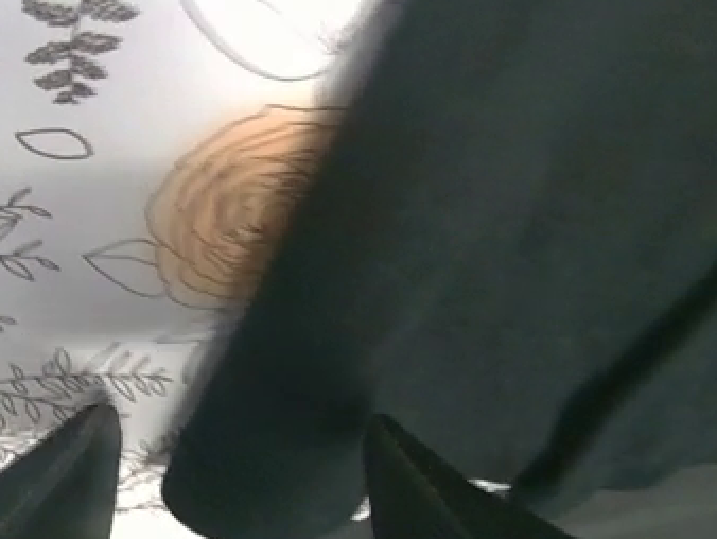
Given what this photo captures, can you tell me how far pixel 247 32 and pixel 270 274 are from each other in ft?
0.144

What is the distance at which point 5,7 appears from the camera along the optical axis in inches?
3.31

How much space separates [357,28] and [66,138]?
0.125 feet

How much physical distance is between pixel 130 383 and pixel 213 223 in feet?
0.126

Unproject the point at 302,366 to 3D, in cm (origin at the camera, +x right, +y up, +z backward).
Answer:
(-1.0, -1.7, -14.4)

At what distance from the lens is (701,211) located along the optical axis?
15.9 cm

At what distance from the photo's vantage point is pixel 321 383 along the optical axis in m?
0.148

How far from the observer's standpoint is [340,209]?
124 mm

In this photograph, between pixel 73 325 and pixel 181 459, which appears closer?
pixel 73 325

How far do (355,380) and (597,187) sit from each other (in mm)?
51

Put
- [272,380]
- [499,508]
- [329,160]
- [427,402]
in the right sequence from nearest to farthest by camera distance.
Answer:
[499,508], [329,160], [272,380], [427,402]

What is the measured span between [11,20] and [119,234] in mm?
36

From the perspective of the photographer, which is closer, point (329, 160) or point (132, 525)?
point (329, 160)

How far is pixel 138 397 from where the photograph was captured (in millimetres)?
145

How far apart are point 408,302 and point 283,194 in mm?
31

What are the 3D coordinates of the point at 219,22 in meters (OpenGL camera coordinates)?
(-0.016, 0.028, -0.096)

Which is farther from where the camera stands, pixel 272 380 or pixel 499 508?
pixel 272 380

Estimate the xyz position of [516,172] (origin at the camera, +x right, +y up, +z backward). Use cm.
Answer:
(2.3, 1.4, -12.8)

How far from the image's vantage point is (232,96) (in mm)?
104

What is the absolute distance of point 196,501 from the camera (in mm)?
163

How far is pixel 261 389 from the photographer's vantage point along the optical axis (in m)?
0.147

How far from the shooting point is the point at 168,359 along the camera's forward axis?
0.140 metres

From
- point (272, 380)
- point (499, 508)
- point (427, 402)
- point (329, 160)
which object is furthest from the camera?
point (427, 402)
